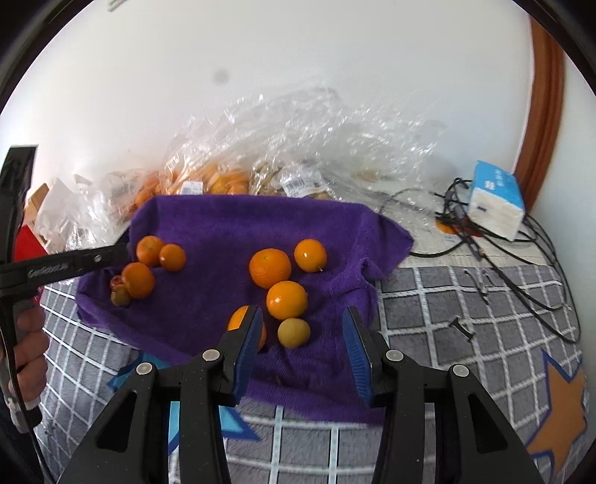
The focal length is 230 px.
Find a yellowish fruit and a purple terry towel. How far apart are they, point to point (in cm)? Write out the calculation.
Yellowish fruit: at (292, 331), depth ≈ 16.9 cm
Purple terry towel: at (220, 231), depth ≈ 28.4 cm
Difference in the image plane ≈ 13.4 cm
Depth difference = 28.4 - 16.9 = 11.5 cm
Straight-line distance = sqrt(difference in the image plane^2 + depth difference^2) = sqrt(13.4^2 + 11.5^2) = 17.7 cm
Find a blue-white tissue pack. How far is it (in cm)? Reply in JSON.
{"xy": [495, 207], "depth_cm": 22.9}
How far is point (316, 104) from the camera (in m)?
0.295
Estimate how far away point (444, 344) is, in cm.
16.1
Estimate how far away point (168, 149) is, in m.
0.322
